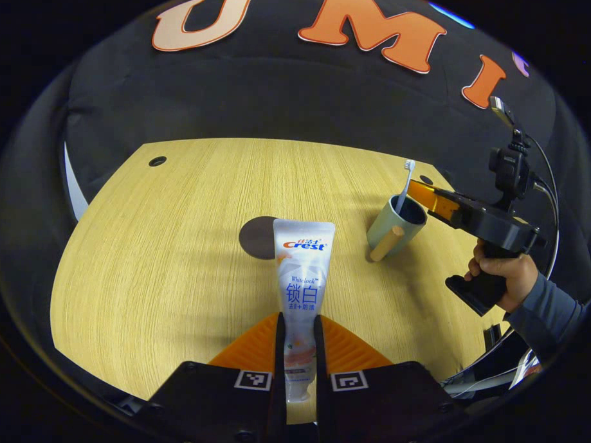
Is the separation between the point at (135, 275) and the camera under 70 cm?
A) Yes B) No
A)

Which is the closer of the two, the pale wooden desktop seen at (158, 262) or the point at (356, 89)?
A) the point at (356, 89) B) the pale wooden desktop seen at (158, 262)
B)

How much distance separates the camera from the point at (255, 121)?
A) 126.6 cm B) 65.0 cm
B)

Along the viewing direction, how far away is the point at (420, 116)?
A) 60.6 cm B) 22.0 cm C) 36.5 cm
A)

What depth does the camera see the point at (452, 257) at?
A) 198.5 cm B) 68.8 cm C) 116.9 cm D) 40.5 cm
D)

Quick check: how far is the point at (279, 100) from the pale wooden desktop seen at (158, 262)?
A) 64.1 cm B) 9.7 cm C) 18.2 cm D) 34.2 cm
A)

